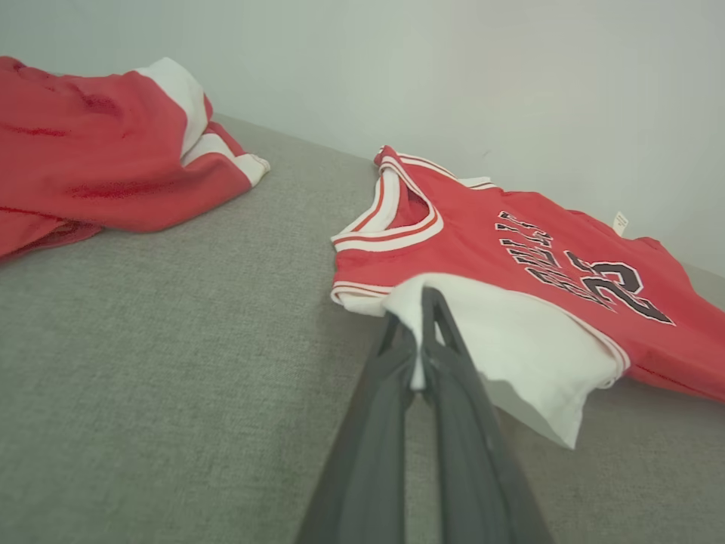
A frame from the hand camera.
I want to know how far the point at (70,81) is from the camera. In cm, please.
26.4 centimeters

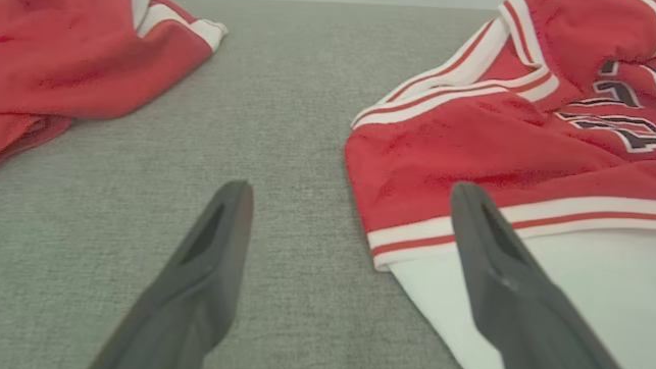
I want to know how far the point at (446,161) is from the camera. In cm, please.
22.5 centimeters

